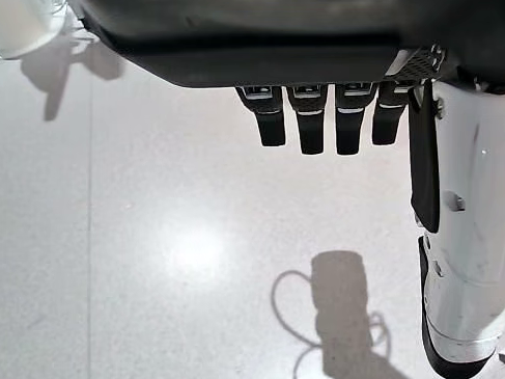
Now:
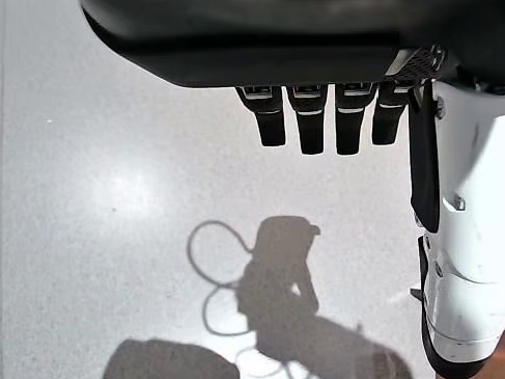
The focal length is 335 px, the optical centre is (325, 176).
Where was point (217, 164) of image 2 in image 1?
[275, 229]
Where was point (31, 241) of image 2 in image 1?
[115, 320]
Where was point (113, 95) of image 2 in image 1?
[180, 175]
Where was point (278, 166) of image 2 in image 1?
[334, 225]
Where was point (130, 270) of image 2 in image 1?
[201, 345]
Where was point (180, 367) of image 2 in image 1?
out of view
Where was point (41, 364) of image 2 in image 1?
out of view
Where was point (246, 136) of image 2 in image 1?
[300, 198]
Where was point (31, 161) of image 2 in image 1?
[114, 244]
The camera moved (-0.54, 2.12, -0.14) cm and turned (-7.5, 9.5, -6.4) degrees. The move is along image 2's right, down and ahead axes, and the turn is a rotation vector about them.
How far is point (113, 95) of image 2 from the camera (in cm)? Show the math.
Match in image 1: (180, 175)
Lens distortion: small
Corrected for the turn = (180, 175) rotated by (7.5, -9.5, 6.4) degrees = (110, 107)
Parallax in y = 107 - 95 = 12 px
Pixels from centre = 107 - 176 = -69 px
Depth = (focal length * move down - pixels from centre * move ahead) / parallax = (335 * 2.12 - (-69) * (-0.14)) / 12 = (710.2 - 9.66) / 12 = 700.54 / 12 = 58.4 cm
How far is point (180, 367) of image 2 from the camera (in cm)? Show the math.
Match in image 1: out of view, so can't triangulate
Depth by eye ~ 43.2 cm
